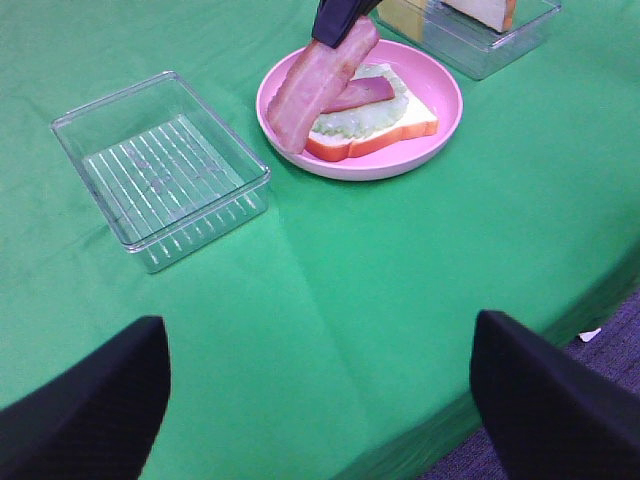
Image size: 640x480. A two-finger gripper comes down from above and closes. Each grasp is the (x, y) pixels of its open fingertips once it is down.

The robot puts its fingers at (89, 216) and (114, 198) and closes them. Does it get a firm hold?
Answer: Yes

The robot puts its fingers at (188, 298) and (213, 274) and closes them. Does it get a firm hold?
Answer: No

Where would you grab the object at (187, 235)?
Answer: [[83, 208], [114, 193]]

